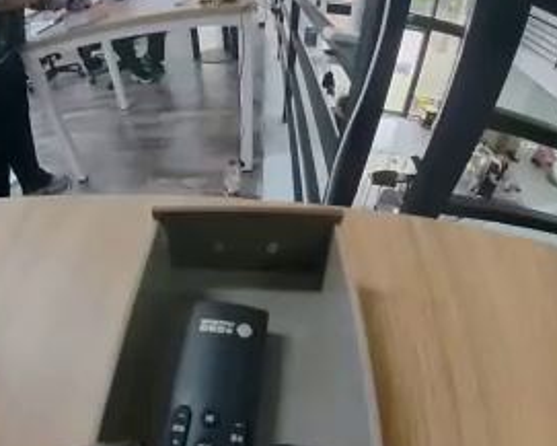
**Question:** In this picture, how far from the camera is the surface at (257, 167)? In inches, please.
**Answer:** Its depth is about 62.4 in.

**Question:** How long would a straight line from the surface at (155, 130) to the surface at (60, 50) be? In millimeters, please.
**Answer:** ~874 mm

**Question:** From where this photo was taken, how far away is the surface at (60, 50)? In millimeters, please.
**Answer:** That's 1042 mm.

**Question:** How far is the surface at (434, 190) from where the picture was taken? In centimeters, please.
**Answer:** Approximately 52.7 cm.

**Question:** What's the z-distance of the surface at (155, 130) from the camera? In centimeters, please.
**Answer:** The surface at (155, 130) sits about 190.2 cm away.

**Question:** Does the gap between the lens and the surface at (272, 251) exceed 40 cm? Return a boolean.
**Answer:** False

